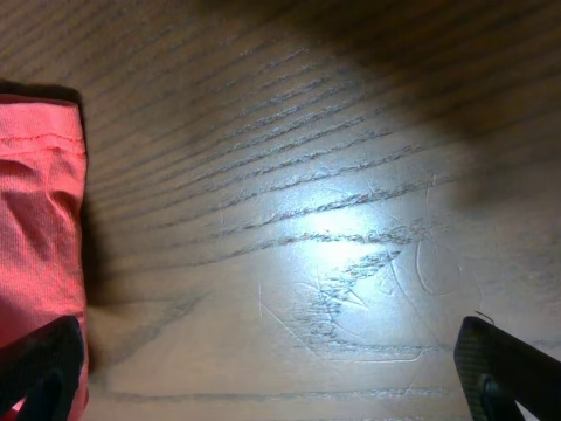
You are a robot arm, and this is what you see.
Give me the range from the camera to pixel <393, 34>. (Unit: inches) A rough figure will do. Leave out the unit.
4

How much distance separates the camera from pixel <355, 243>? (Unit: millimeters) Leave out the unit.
135

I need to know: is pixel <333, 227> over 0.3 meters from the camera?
no

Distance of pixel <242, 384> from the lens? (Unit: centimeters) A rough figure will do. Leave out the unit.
18

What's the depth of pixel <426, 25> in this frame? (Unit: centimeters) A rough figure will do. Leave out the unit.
10

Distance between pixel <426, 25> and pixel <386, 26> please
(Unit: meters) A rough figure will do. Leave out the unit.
0.01

